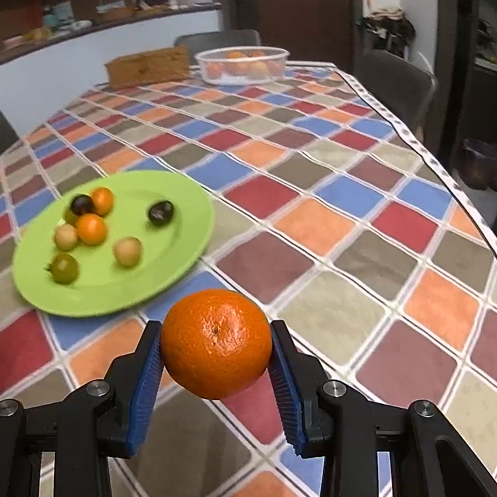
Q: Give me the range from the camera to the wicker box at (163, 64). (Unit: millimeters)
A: 843 millimeters.
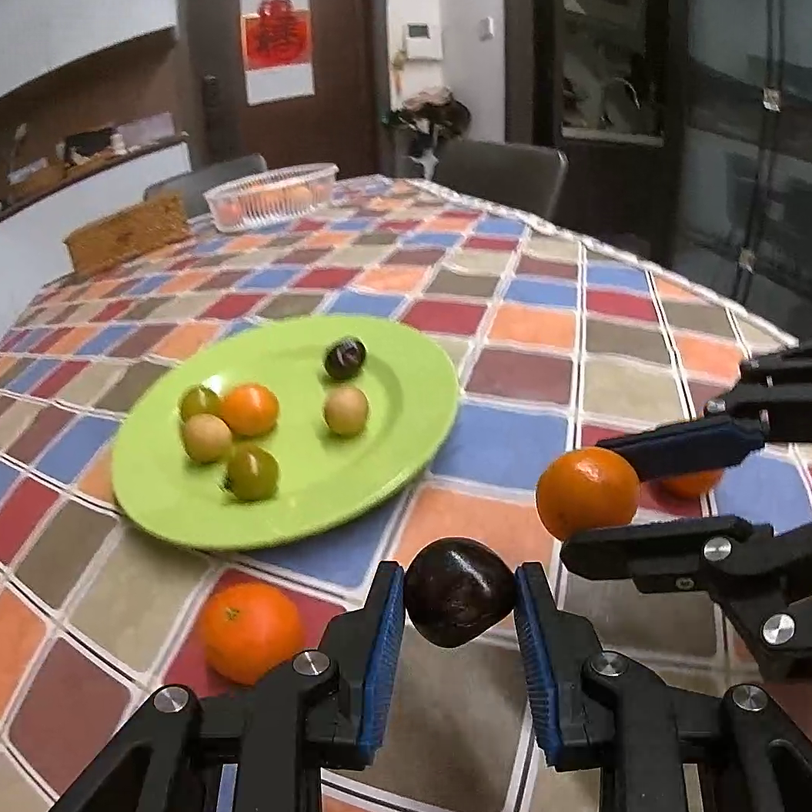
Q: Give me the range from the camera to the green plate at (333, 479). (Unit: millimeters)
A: 231 millimeters.
